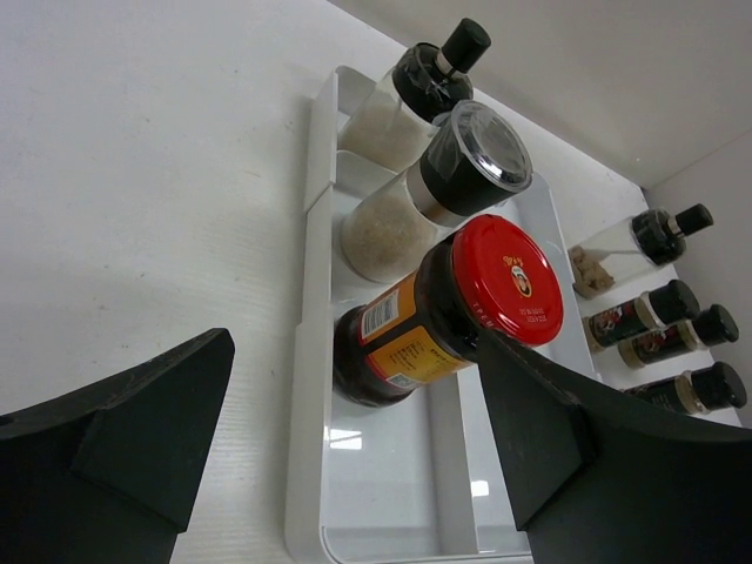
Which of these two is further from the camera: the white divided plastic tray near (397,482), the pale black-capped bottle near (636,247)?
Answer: Of the white divided plastic tray near (397,482) and the pale black-capped bottle near (636,247), the one with the larger depth is the pale black-capped bottle.
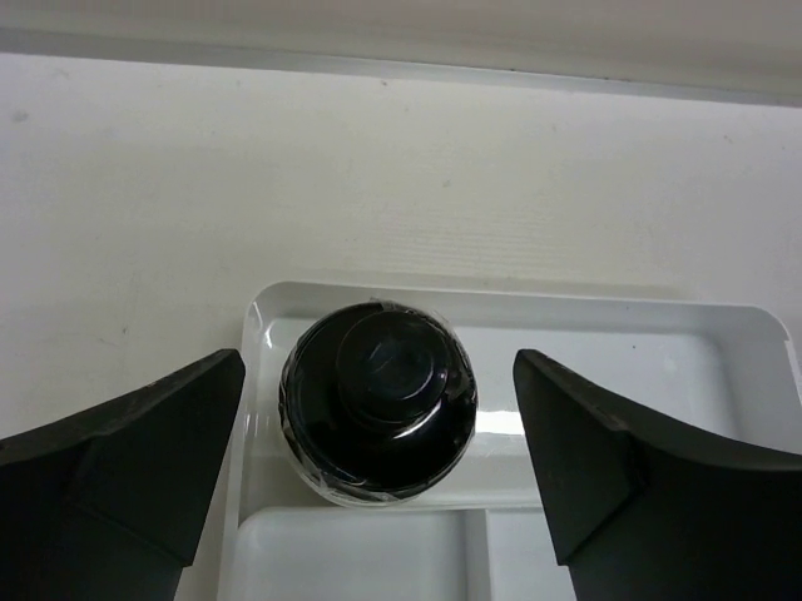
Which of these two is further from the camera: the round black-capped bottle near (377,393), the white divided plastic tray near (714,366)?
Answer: Of the round black-capped bottle near (377,393) and the white divided plastic tray near (714,366), the one with the larger depth is the white divided plastic tray.
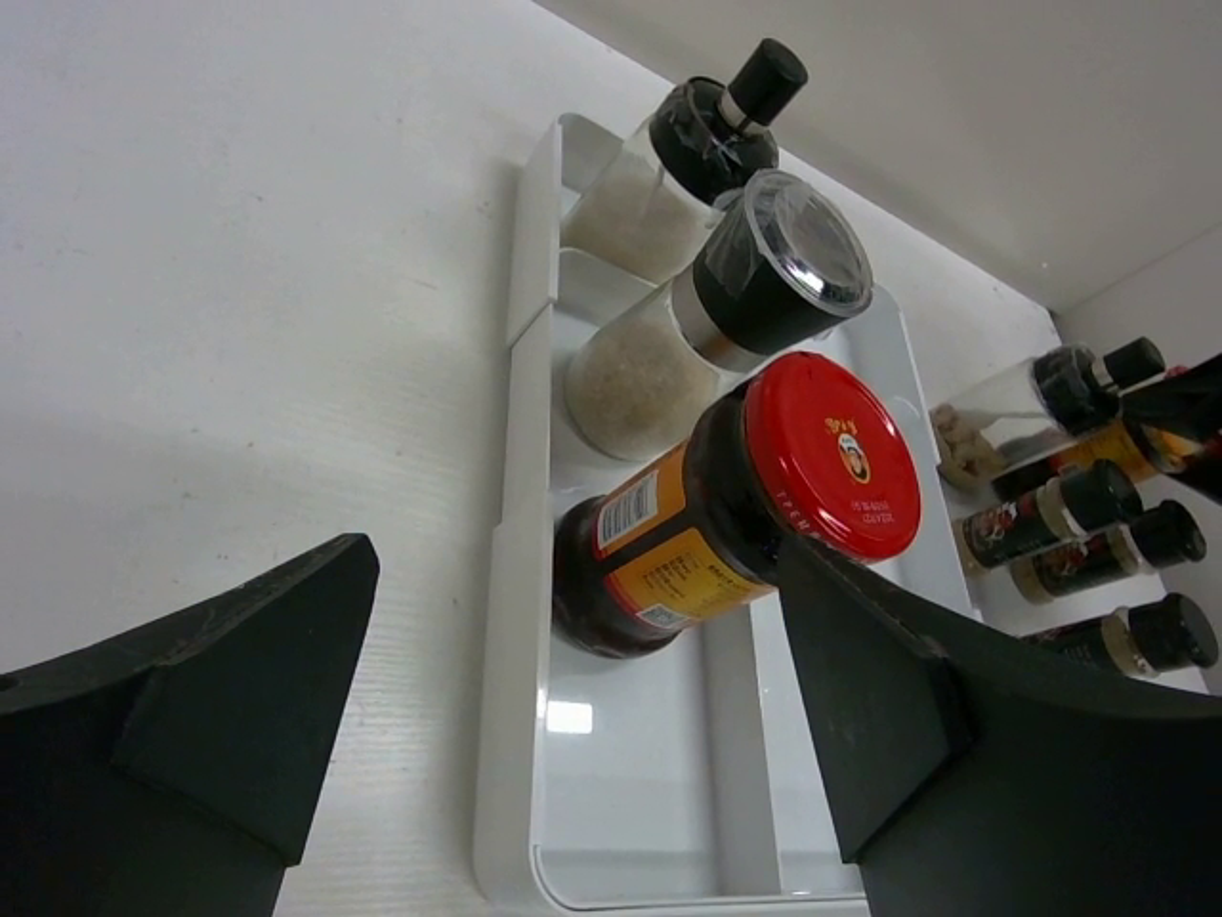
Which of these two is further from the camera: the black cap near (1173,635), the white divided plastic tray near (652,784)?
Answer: Of the black cap near (1173,635) and the white divided plastic tray near (652,784), the one with the larger depth is the black cap.
